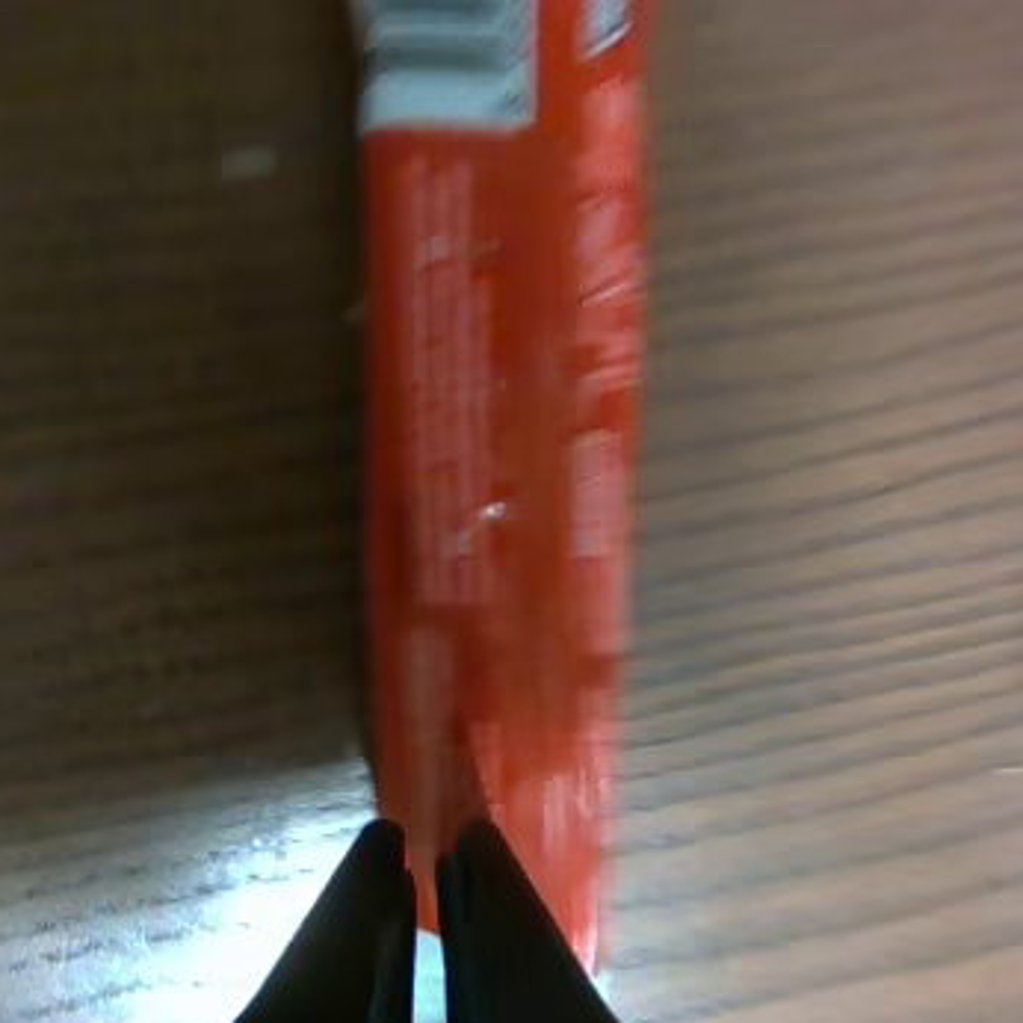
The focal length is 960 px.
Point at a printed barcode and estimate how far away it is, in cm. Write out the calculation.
Pixel: (447, 45)
Edge pixels: (371, 65), (533, 65)
Size in pixels = 533 - 371 = 162 px
Actual size ≈ 1.6 cm
Distance from the camera = focal length × actual size / size in pixels = 960 × 1.6 / 162 = 9.5 cm
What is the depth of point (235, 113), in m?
0.09
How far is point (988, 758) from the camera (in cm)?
12.5
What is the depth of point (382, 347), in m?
0.10
